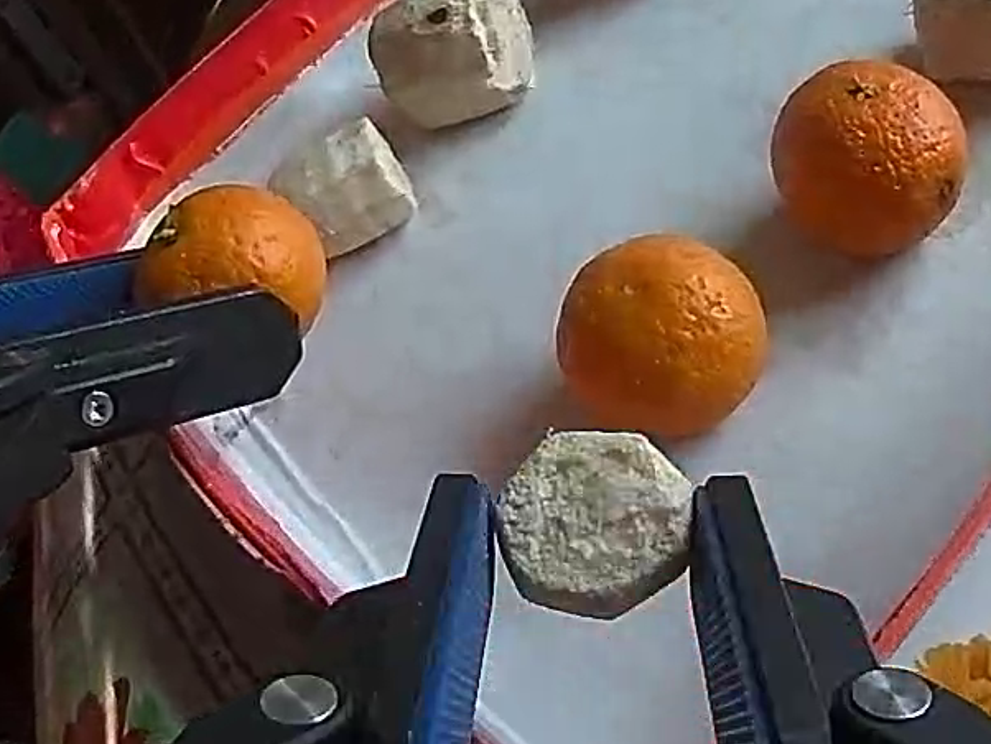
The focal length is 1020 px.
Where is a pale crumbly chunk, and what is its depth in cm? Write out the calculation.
Pixel: (598, 511)
Edge pixels: (587, 614), (600, 431)
Size in the image = sqrt((600 - 587)**2 + (614 - 431)**2) = 183 px
True size ~ 2.2 cm
Distance from the camera = focal length * true size / size in the image = 1020 * 2.2 / 183 = 12.3 cm
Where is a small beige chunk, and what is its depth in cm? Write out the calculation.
Pixel: (451, 51)
Edge pixels: (378, 76), (529, 25)
Size in the image = sqrt((529 - 378)**2 + (76 - 25)**2) = 159 px
True size ~ 3.7 cm
Distance from the camera = focal length * true size / size in the image = 1020 * 3.7 / 159 = 23.7 cm
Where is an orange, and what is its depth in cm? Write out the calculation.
Pixel: (871, 140)
Edge pixels: (774, 126), (962, 189)
Size in the image = sqrt((962 - 774)**2 + (189 - 126)**2) = 198 px
True size ~ 3.6 cm
Distance from the camera = focal length * true size / size in the image = 1020 * 3.6 / 198 = 18.5 cm
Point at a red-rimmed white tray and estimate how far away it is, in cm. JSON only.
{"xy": [917, 377], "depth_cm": 16.8}
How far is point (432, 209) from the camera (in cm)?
22.6
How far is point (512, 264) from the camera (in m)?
0.210
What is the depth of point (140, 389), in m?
0.136
